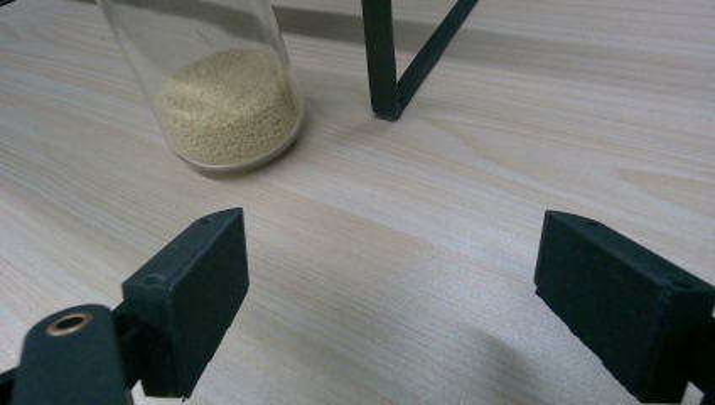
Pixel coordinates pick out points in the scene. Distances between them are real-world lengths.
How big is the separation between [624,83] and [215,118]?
0.15m

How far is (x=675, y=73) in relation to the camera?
0.468 ft

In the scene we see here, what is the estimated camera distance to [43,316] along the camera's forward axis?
0.323 ft

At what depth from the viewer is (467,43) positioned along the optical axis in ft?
0.57

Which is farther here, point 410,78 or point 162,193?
point 410,78

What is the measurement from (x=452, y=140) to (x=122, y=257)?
113 mm

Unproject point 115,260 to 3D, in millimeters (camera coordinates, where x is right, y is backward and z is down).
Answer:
(-72, -109, 17)

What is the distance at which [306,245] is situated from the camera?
0.11 metres

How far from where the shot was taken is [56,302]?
102 millimetres

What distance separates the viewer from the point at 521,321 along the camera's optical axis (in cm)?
8.5

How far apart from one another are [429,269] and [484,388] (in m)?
0.03

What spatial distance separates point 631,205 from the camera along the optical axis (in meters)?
0.10

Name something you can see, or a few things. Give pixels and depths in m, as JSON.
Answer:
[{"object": "open jar", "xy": [221, 93], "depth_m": 0.106}]

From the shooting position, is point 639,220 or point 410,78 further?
point 410,78

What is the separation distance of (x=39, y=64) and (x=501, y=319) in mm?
274

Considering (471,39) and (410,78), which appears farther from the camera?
(471,39)

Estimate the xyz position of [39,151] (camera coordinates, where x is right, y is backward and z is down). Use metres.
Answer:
(-0.133, -0.152, -0.022)

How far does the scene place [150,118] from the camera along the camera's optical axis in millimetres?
160
